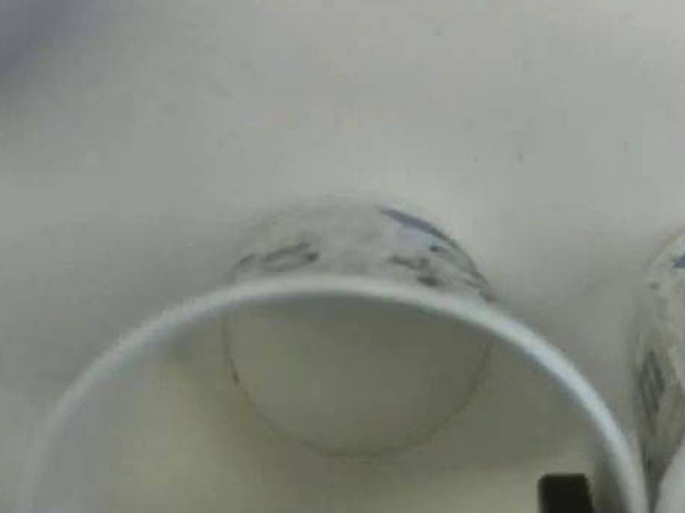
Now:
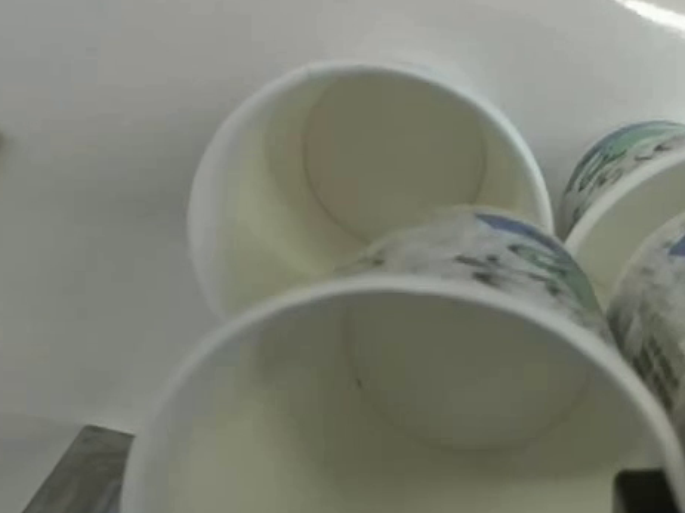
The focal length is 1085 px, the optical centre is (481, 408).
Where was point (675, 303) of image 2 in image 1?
moved
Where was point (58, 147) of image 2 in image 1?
out of view
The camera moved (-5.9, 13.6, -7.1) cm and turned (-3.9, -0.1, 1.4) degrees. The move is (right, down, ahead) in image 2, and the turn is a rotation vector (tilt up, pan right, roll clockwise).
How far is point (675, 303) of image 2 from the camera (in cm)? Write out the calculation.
Match in image 1: it moved, so can't triangulate
Estimated depth ≈ 21.7 cm
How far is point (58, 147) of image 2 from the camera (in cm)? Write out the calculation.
Match in image 1: out of view, so can't triangulate
Estimated depth ≈ 36.1 cm
